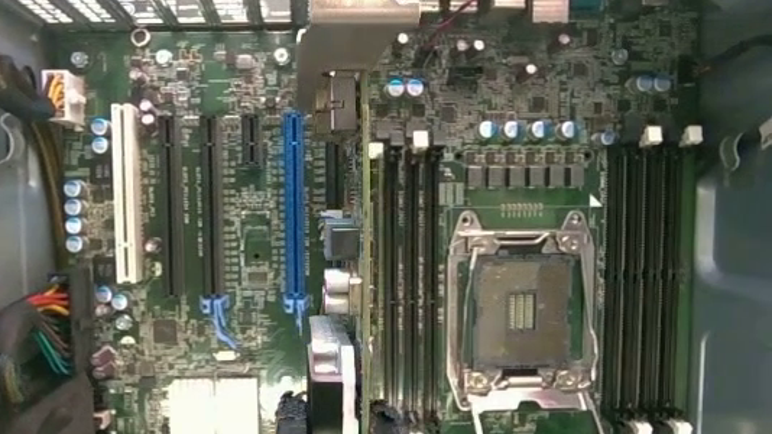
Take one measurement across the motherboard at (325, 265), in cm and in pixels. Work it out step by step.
Physical span ≈ 30.5 cm
Endpoints: (94, 274), (690, 252)
Span in pixels = sqrt((690 - 94)^2 + (274 - 252)^2) = 596 px
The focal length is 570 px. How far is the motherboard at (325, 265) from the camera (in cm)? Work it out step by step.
Distance from the camera = focal length * physical span / span in pixels = 570 * 30.5 / 596 = 29.2 cm
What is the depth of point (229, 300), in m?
0.289
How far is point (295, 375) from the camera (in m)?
0.292
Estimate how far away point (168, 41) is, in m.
0.282
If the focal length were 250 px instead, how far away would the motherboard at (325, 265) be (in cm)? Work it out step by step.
Distance from the camera = focal length * physical span / span in pixels = 250 * 30.5 / 596 = 12.8 cm
